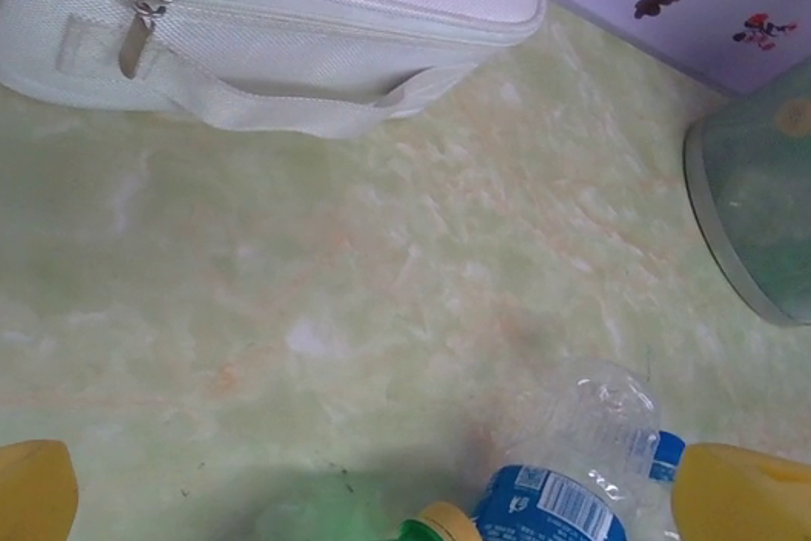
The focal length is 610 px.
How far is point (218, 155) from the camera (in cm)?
28.1
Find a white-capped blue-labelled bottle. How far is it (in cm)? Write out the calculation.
Position in the image: (555, 515)
Edges: (495, 475), (635, 512)
Size in the image = sqrt((635 - 495)^2 + (512 - 475)^2) = 145 px
Physical size ≈ 6.4 cm
Depth = focal length * physical size / size in the image = 610 * 6.4 / 145 = 26.9 cm
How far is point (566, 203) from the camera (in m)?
0.42
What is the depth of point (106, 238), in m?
0.24
